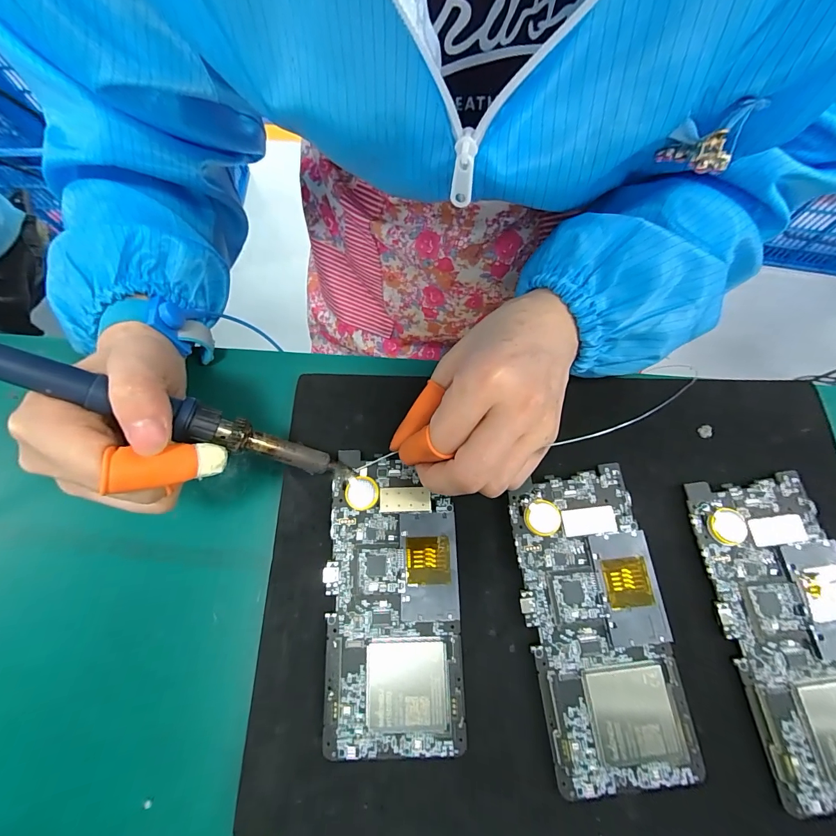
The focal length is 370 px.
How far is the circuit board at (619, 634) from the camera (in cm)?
20.1
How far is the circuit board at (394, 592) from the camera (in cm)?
20.9
